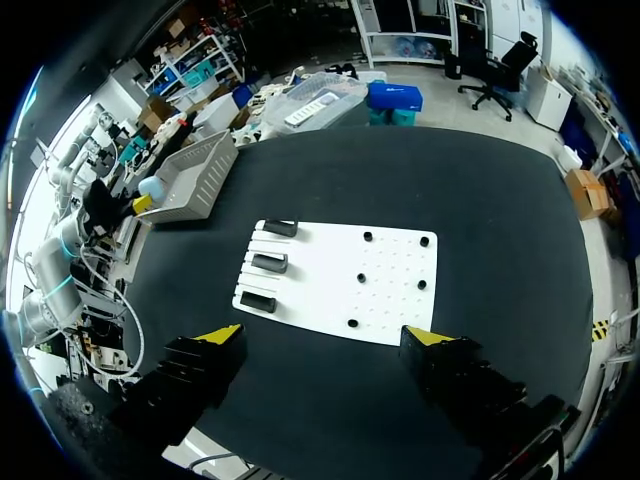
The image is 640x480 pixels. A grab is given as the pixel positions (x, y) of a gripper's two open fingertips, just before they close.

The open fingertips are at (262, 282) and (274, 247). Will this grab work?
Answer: Yes

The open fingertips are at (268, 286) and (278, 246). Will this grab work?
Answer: Yes

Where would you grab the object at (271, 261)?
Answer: [[272, 279], [279, 254]]

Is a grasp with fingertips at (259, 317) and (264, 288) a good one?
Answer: Yes

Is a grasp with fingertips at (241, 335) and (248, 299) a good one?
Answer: No

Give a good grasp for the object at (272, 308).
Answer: [[259, 316], [266, 289]]

